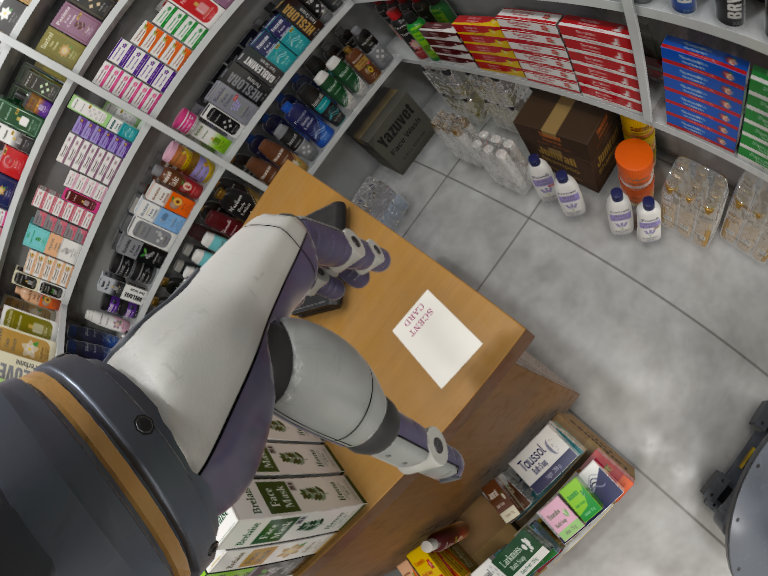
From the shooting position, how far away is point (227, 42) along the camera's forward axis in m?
1.045

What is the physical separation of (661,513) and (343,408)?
1.066m

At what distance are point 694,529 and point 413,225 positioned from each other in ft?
4.497

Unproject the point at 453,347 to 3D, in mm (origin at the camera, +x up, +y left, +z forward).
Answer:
(-58, -68, 375)

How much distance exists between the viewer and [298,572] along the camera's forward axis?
1.276ft

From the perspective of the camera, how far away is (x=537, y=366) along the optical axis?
2.376 ft

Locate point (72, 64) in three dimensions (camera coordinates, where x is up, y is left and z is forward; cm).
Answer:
(60.1, 83.8, 68.4)

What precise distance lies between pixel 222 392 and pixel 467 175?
4.698 ft

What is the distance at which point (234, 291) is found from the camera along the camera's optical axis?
0.306 feet

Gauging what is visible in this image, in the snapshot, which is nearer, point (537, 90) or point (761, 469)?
point (761, 469)

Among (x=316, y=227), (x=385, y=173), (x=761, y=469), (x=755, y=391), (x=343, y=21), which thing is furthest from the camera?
(x=385, y=173)

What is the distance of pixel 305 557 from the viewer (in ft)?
1.226

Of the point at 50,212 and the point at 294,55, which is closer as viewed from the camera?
the point at 50,212

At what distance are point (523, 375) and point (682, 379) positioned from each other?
2.126ft

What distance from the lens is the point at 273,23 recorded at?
96.3 cm

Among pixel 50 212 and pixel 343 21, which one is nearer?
pixel 50 212

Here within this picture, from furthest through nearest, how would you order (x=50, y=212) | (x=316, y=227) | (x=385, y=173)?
(x=385, y=173)
(x=50, y=212)
(x=316, y=227)

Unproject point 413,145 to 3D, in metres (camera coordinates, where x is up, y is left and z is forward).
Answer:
(0.589, -0.122, 1.533)

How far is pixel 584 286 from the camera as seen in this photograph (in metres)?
1.018

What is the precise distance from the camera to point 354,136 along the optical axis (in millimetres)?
1463

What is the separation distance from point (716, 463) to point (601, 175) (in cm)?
87.6

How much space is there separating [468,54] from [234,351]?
1.188m

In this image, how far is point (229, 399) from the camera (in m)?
0.074
